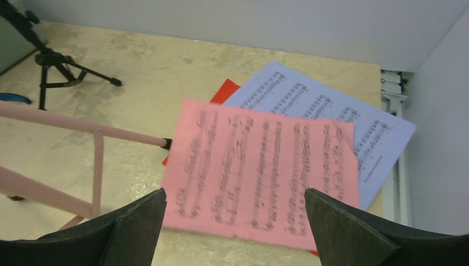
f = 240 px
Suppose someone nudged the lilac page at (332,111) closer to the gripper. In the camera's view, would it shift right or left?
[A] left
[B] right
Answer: A
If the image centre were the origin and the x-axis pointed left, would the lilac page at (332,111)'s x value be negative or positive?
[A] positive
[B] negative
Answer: B
